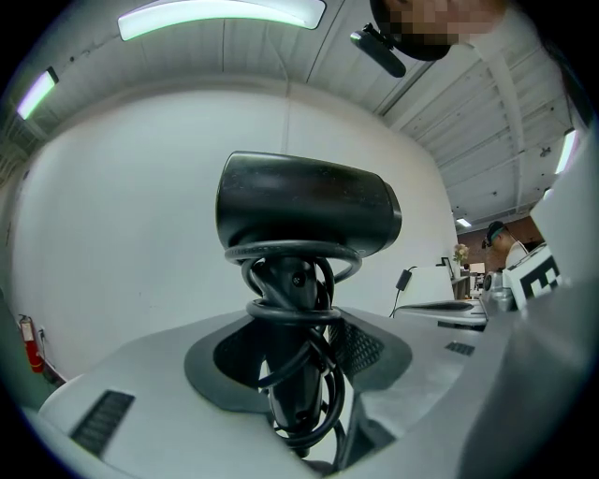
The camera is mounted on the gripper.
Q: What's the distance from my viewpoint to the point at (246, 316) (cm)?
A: 8.0
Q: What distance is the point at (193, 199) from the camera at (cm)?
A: 45.2
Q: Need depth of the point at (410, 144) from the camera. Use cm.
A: 108.7
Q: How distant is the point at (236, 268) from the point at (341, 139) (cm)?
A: 89.1
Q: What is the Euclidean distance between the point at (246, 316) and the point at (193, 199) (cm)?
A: 56.2
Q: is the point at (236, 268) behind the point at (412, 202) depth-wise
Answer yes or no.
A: No.
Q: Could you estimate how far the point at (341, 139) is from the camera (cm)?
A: 73.6
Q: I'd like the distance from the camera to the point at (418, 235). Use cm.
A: 81.9
